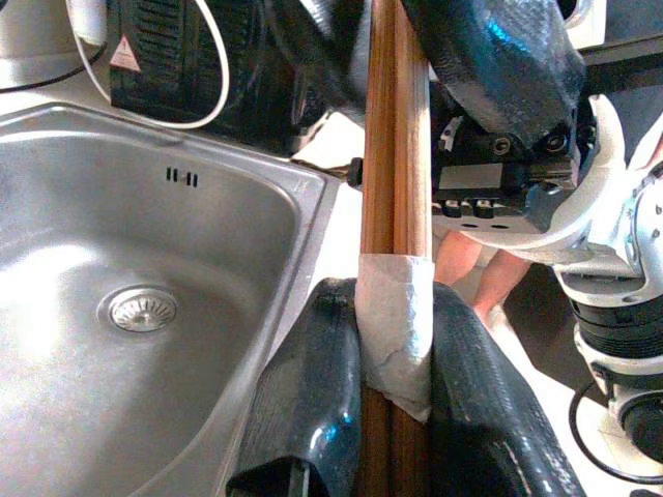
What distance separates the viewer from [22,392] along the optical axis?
41.2cm

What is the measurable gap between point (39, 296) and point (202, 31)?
1.225 ft

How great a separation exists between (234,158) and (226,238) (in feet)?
0.34

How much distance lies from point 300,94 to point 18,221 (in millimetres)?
366

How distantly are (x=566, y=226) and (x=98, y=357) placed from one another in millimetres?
482

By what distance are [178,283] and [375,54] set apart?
1.762ft

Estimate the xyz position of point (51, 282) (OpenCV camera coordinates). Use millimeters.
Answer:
(-352, 40, 516)

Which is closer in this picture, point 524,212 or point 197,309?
point 524,212

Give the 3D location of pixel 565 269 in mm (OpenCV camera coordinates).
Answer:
(118, 10, 213)

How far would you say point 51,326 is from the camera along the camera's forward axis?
475 millimetres

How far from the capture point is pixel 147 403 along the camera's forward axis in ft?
1.42

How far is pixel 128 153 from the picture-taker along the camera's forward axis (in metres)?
0.52

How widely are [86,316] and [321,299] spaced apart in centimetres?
51.9

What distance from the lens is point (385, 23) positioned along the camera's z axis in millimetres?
85

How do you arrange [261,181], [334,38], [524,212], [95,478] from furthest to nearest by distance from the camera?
[261,181]
[95,478]
[524,212]
[334,38]

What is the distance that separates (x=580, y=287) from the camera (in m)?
0.22

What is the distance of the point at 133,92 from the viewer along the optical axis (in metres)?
0.55

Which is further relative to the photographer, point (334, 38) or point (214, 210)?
point (214, 210)

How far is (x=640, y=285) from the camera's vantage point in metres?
0.20

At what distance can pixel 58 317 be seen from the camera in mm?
485

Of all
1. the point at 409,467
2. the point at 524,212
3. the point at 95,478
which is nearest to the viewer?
the point at 409,467

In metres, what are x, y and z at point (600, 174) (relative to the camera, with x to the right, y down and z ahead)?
(0.093, -0.027, 0.145)

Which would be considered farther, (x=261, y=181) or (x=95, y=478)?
(x=261, y=181)
